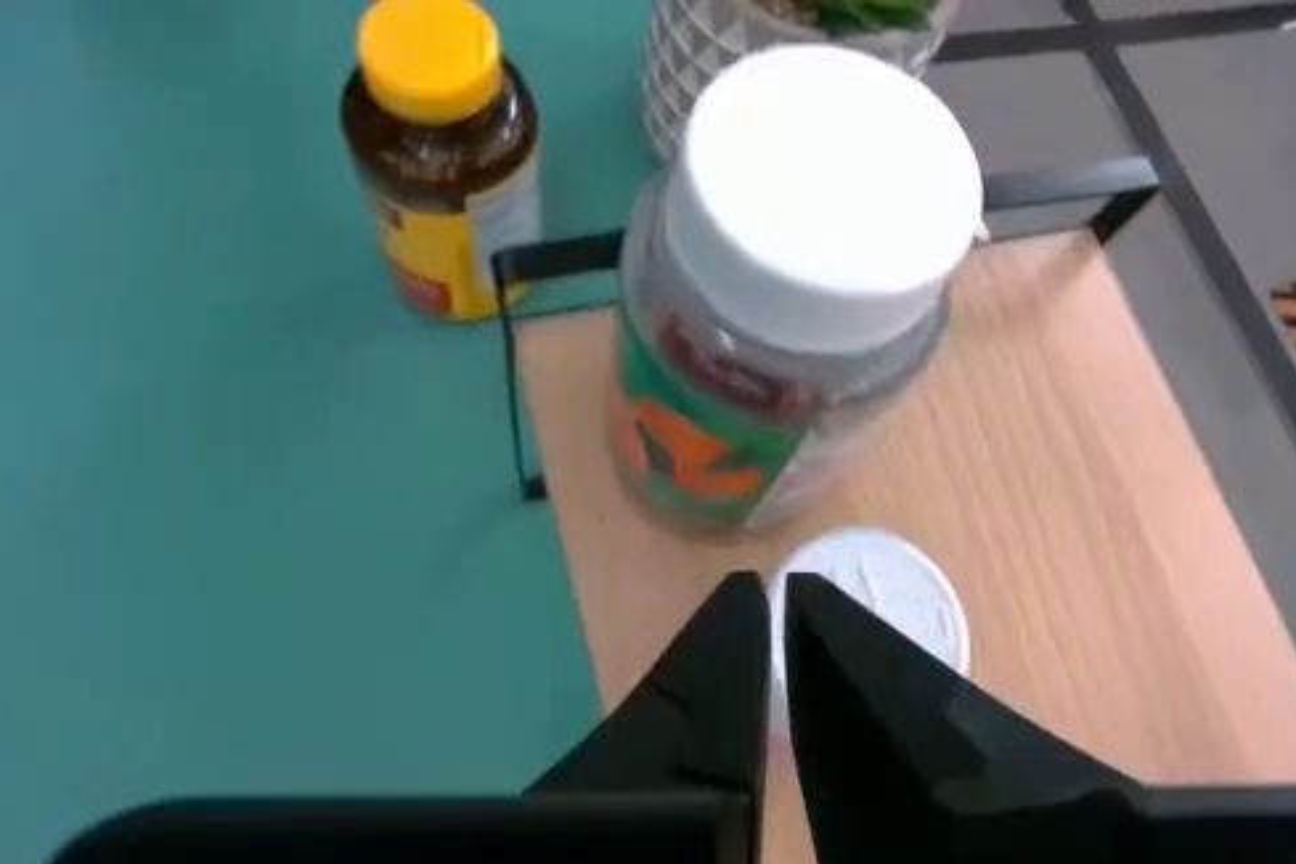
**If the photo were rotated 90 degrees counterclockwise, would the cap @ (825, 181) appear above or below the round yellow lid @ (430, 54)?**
above

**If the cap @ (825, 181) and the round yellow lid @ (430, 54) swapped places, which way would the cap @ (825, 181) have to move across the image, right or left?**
left

